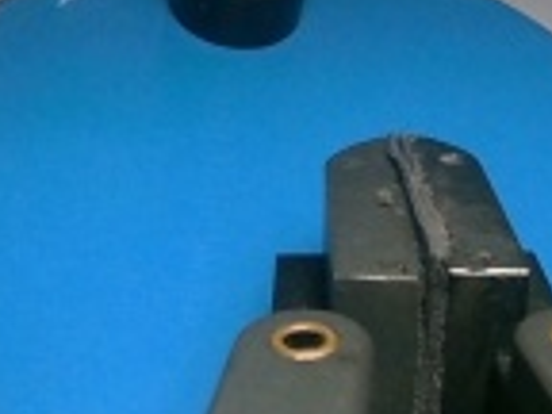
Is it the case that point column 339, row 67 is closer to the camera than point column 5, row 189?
no
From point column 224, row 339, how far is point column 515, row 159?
59 millimetres
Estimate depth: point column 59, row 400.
100 millimetres
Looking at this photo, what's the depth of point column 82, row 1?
146 millimetres
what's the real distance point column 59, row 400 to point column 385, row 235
45 millimetres
